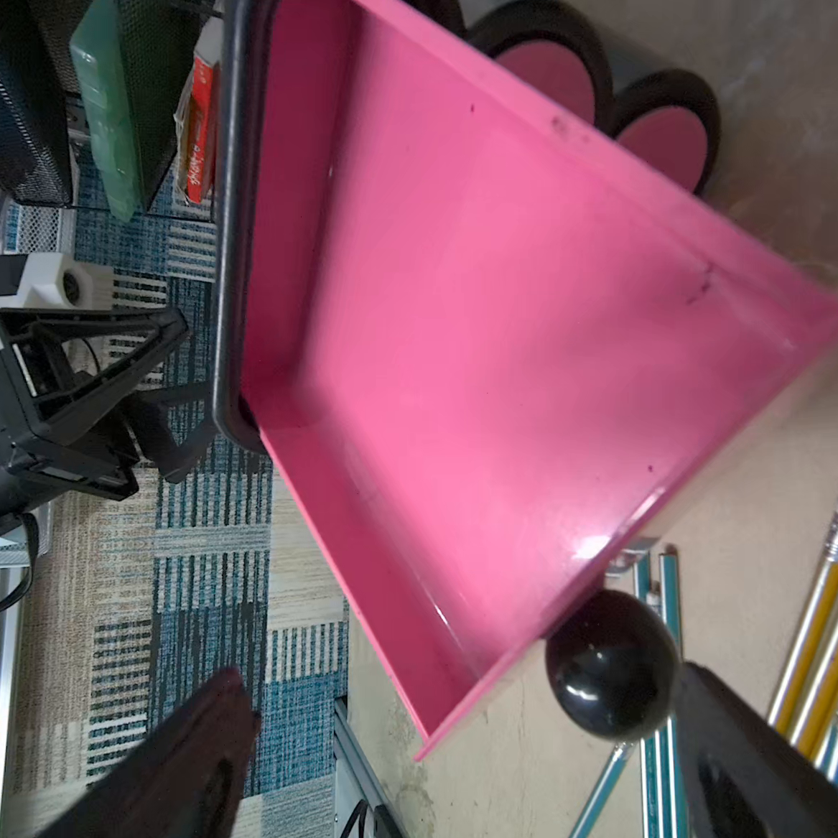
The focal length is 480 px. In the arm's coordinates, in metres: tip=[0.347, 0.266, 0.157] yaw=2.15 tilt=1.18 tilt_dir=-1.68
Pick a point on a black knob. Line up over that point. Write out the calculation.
Black knob: pixel (610, 669)
Where the gripper would land: (579, 676)
Error right in the picture ≈ 0.005 m
Error up in the picture ≈ 0.003 m
Picture right, in the arm's axes = (cos(yaw), sin(yaw)) = (cos(2.15), sin(2.15)) = (-0.547, 0.837)
Picture up, in the arm's axes = (-sin(yaw), cos(yaw)) = (-0.837, -0.547)
Move = error right × picture right + error up × picture up = 0.005 × (-0.547, 0.837) + 0.003 × (-0.837, -0.547) = (-0.005, 0.003) m
Goal = tip + move = (0.347, 0.266) + (-0.005, 0.003) = (0.342, 0.269) m
Distance to move = √((-0.005)² + 0.003²) = 0.006 m
Lined up already (within 0.02 m)? 0.006 < 0.02, so yes
